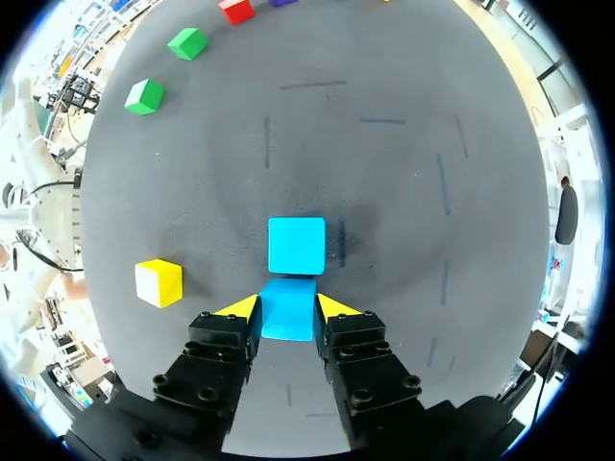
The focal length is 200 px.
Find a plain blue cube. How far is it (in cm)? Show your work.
Location: (295, 237)
Endpoints: (268, 245), (325, 245)
Span in the image = 325 − 268 = 57 px
Actual span ≈ 3.0 cm
Depth = focal length × actual span ÷ span in the image = 200 × 3.0 ÷ 57 = 10.5 cm
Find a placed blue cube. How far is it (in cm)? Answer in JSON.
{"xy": [286, 298], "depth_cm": 9.9}
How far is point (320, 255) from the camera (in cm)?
10.4
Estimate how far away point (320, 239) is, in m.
0.104
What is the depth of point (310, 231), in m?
0.104
